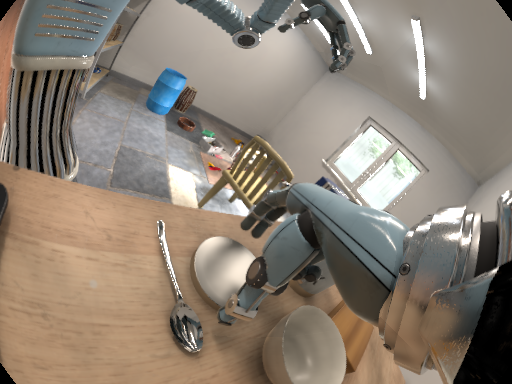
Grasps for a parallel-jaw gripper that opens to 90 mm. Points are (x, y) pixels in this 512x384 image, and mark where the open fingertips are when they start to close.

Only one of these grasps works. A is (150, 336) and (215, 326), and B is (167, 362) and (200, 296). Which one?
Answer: A

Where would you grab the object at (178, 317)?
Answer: [[159, 292], [186, 290]]

